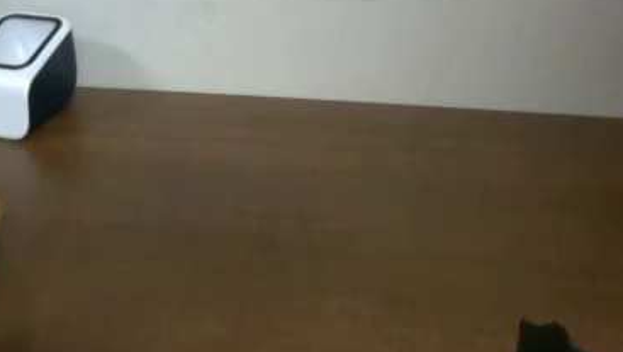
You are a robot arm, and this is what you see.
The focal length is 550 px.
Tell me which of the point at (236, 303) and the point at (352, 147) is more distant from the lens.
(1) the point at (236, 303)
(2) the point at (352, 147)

2

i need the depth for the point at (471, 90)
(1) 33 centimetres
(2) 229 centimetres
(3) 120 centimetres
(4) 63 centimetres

4

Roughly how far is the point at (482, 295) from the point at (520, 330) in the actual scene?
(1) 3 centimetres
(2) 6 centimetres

1

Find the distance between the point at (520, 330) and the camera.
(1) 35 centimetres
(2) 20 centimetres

1

